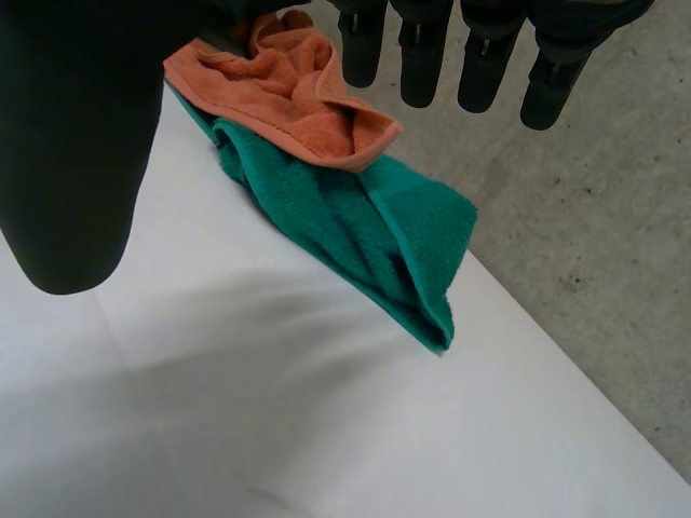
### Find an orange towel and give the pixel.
(293, 97)

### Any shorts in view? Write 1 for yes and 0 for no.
0

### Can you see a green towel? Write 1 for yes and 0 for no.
1

